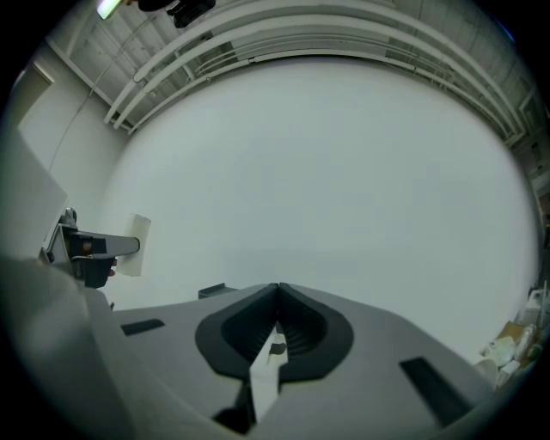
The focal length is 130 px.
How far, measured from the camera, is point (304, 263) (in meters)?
0.25

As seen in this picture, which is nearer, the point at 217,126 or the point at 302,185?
the point at 302,185

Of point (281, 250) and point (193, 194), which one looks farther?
point (193, 194)

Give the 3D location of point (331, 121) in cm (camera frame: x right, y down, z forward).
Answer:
(16.1, -29.0, 31.5)

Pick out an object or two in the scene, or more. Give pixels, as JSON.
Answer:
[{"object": "tube", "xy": [143, 234]}]

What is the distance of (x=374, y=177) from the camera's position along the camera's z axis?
0.869ft

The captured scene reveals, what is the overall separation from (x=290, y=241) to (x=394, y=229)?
0.23 metres

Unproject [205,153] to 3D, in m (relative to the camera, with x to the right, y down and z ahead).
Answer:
(-0.239, -0.221, 0.377)

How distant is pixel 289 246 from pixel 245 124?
1.360ft

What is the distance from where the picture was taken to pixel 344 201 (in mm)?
264

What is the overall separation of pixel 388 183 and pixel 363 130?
17.7 cm

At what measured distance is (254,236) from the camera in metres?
0.28

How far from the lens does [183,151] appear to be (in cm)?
40.9

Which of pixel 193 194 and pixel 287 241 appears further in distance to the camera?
pixel 193 194

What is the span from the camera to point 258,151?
1.103 feet

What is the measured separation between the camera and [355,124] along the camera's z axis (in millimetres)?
301

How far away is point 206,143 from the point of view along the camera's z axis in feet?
1.28

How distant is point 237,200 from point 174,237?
0.23 m
